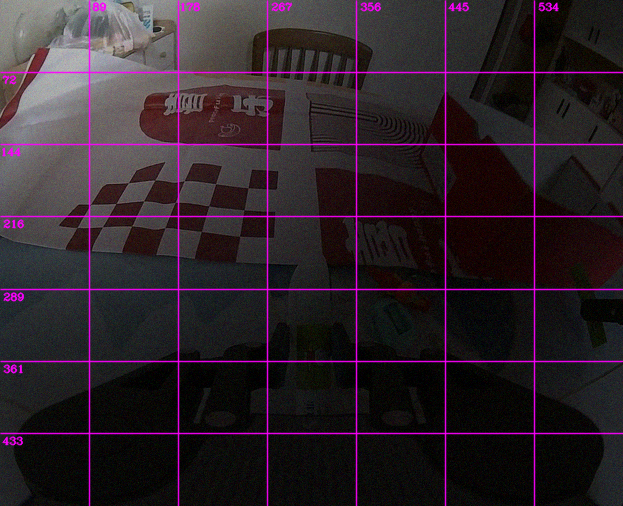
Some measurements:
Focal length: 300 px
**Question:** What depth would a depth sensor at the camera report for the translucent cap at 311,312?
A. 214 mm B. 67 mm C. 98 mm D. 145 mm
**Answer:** D.

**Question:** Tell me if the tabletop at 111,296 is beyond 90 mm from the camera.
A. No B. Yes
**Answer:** B.

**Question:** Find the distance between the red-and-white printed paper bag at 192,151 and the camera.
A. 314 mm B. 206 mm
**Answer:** A.

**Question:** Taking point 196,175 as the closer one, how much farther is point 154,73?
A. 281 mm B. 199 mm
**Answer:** B.

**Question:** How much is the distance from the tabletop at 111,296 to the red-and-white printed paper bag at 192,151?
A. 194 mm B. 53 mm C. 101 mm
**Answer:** A.

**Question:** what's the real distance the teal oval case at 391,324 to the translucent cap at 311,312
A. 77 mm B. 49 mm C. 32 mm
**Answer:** A.

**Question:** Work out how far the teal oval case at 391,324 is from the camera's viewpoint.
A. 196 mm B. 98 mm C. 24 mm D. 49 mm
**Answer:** A.

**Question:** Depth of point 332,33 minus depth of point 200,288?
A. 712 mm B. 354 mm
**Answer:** A.

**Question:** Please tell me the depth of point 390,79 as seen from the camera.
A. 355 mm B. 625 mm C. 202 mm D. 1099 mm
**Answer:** D.

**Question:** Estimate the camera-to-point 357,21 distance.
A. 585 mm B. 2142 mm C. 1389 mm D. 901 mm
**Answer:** D.

